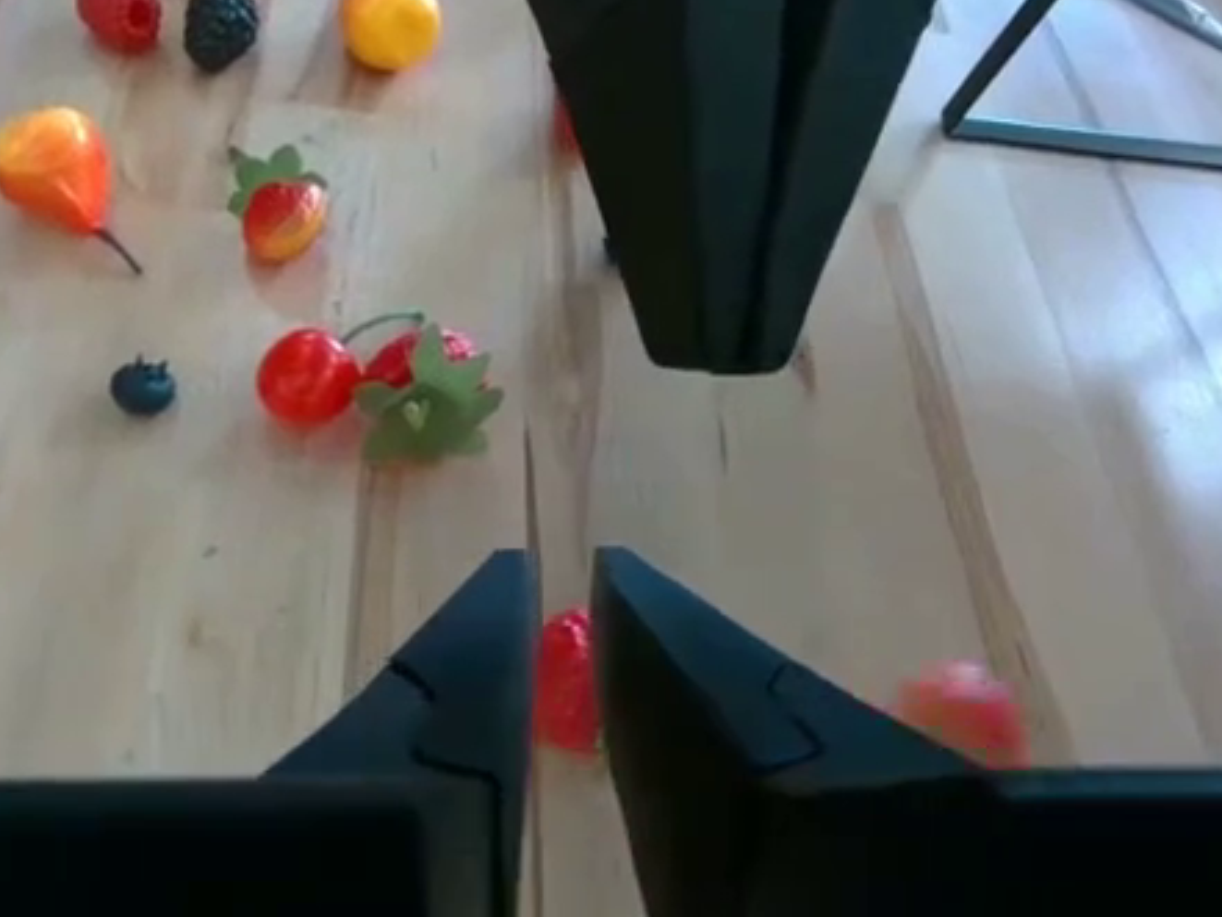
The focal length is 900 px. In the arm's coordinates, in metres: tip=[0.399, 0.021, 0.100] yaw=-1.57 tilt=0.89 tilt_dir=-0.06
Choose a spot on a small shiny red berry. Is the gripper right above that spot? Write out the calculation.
Small shiny red berry: at (566, 677)
Spot straight below the gripper: (493, 773)
Offset right in the image ≈ 0.016 m
Offset up in the image ≈ 0.020 m
Image right, in the arm's axes = (cos(yaw), sin(yaw)) = (cos(-1.57), sin(-1.57)) = (0.001, -1.000)
Image up, in the arm's axes = (-sin(yaw), cos(yaw)) = (1.000, 0.001)
Move = offset right × image right + offset up × image up = 0.016 × (0.001, -1.000) + 0.020 × (1.000, 0.001) = (0.020, -0.016) m
New position = tip + move = (0.399, 0.021) + (0.020, -0.016) = (0.419, 0.005) m
Length of the move = √(0.020² + (-0.016)²) = 0.026 m
Lined up (within 0.02 m)? 0.026 ≥ 0.02, so no
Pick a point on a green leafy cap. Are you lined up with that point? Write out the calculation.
Green leafy cap: at (419, 389)
Spot straight below the gripper: (493, 773)
Offset right in the image ≈ -0.020 m
Offset up in the image ≈ 0.080 m
Image right, in the arm's axes = (cos(yaw), sin(yaw)) = (cos(-1.57), sin(-1.57)) = (0.001, -1.000)
Image up, in the arm's axes = (-sin(yaw), cos(yaw)) = (1.000, 0.001)
Move = offset right × image right + offset up × image up = -0.020 × (0.001, -1.000) + 0.080 × (1.000, 0.001) = (0.080, 0.020) m
New position = tip + move = (0.399, 0.021) + (0.080, 0.020) = (0.479, 0.041) m
Length of the move = √(0.080² + 0.020²) = 0.082 m
Lined up (within 0.02 m)? 0.082 ≥ 0.02, so no
